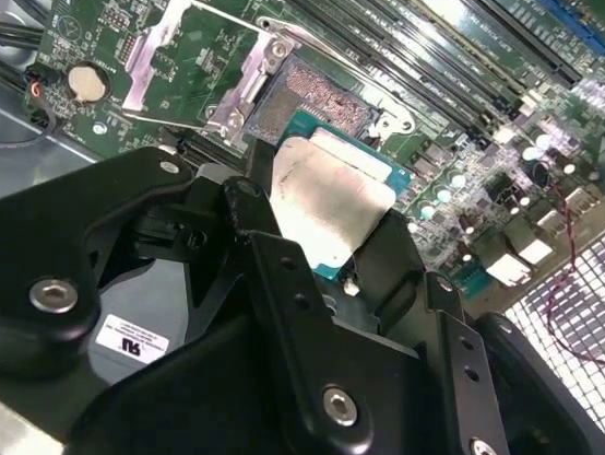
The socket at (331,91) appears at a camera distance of 23.3 cm.
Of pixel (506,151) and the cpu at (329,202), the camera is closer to the cpu at (329,202).
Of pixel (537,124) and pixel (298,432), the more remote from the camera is pixel (537,124).
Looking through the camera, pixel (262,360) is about 7.5 cm away.
